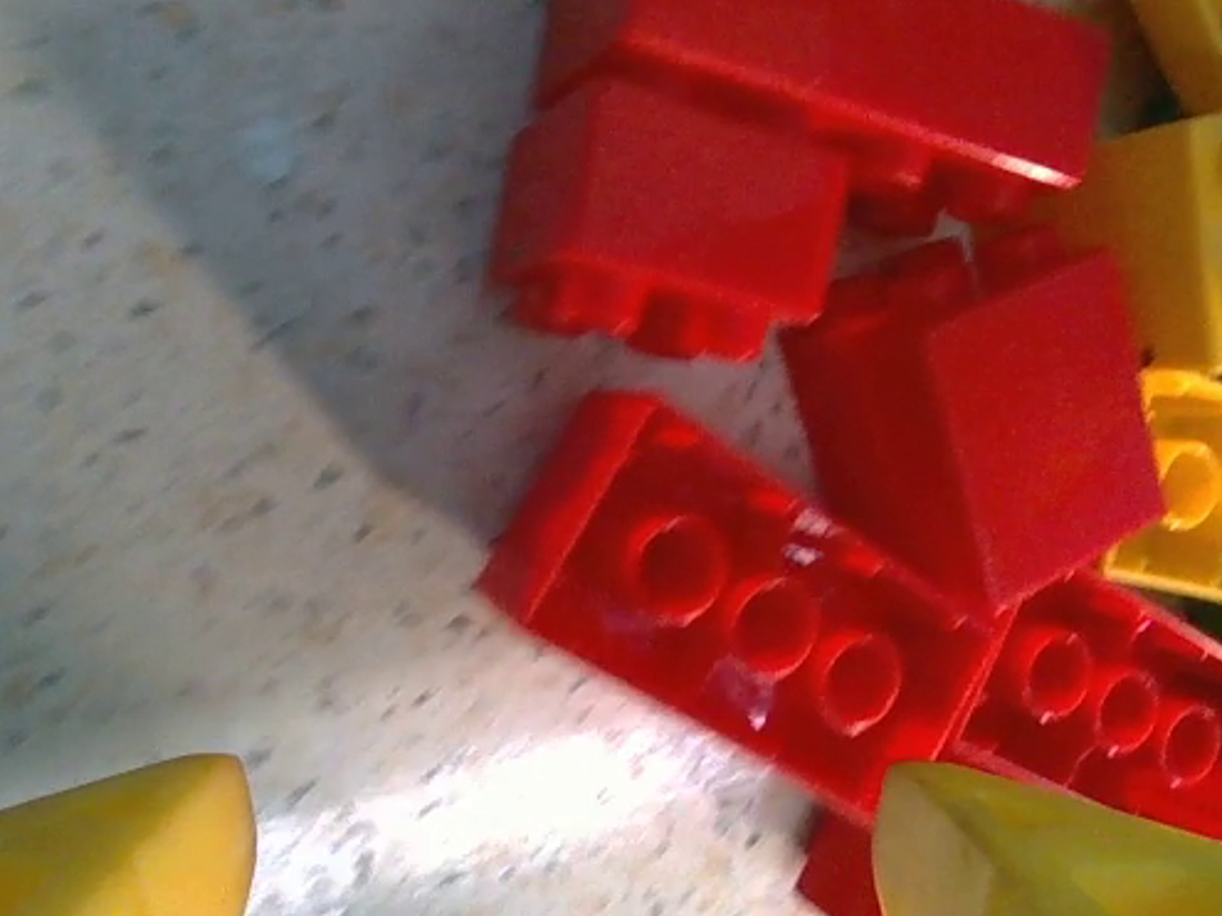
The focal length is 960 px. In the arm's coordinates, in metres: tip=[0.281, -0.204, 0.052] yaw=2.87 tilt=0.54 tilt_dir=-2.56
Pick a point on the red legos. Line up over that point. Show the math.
Red legos: pixel (746, 608)
Where the gripper would land: (454, 687)
Gap right in the image ≈ 0.033 m
Gap up in the image ≈ 0.013 m
Image right, in the arm's axes = (cos(yaw), sin(yaw)) = (cos(2.87), sin(2.87)) = (-0.963, 0.268)
Image up, in the arm's axes = (-sin(yaw), cos(yaw)) = (-0.268, -0.963)
Move = gap right × image right + gap up × image up = 0.033 × (-0.963, 0.268) + 0.013 × (-0.268, -0.963) = (-0.035, -0.004) m
Goal = tip + move = (0.281, -0.204) + (-0.035, -0.004) = (0.246, -0.208) m
Distance to move = √((-0.035)² + (-0.004)²) = 0.035 m
Lined up before the move (within 0.02 m)? 0.035 ≥ 0.02, so no
